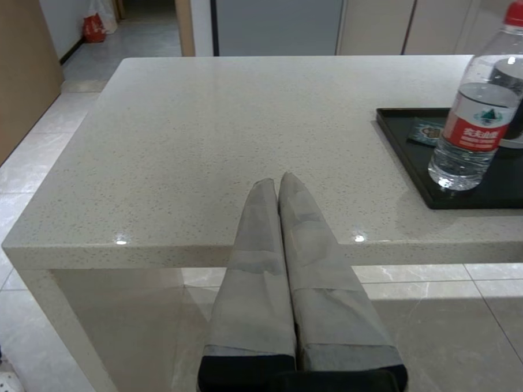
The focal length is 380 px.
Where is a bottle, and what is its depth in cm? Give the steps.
Pixel: (499, 71)
Opposite edges: (462, 79), (516, 106)
Size in pixels = sqrt((516 - 462)**2 + (106 - 79)**2) = 60 px
Actual size ~ 6.5 cm
Distance from the camera = focal length * actual size / size in pixels = 380 * 6.5 / 60 = 41.2 cm
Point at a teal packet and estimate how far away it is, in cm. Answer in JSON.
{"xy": [425, 134], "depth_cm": 60.4}
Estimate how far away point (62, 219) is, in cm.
46.4
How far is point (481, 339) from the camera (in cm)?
134.3
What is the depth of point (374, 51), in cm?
220.5
